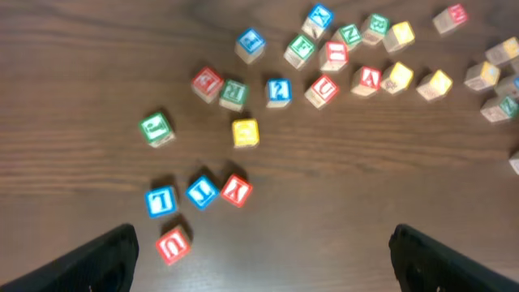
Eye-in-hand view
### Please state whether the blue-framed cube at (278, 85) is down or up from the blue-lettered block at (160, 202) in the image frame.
up

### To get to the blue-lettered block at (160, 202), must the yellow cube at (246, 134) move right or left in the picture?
left

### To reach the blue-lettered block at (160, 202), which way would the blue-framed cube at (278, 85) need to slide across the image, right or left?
left

